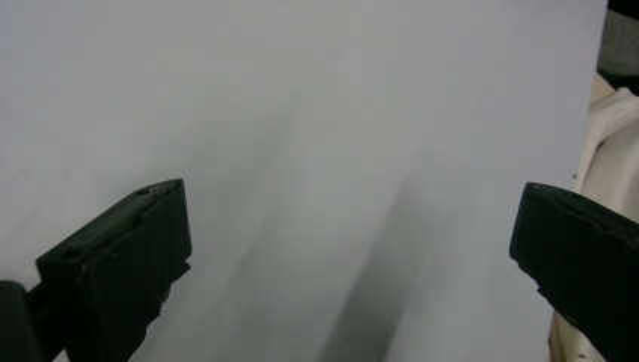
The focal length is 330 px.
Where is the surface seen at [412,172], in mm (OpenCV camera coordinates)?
(44, -4, 151)

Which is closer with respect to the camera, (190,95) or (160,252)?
(160,252)

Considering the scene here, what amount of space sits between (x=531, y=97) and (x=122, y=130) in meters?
0.208

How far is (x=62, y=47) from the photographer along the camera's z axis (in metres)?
0.145

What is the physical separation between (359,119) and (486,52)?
96 millimetres

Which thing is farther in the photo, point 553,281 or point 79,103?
point 79,103

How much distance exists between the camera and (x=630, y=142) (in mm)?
209

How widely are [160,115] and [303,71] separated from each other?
0.229 feet

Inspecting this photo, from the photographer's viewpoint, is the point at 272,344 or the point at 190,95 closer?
the point at 272,344

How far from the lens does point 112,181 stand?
0.417 feet

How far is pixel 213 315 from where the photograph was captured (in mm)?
116

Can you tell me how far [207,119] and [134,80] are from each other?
38mm

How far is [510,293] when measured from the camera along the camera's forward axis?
0.138 meters

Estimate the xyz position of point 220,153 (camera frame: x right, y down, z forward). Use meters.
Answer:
(-0.041, -0.012, 0.139)

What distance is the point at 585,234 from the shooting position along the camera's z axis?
6.8 cm

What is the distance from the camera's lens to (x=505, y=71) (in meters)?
0.186

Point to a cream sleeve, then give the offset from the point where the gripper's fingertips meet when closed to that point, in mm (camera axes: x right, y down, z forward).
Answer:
(608, 142), offset (182, -32, 102)

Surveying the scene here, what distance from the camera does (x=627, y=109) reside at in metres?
0.231
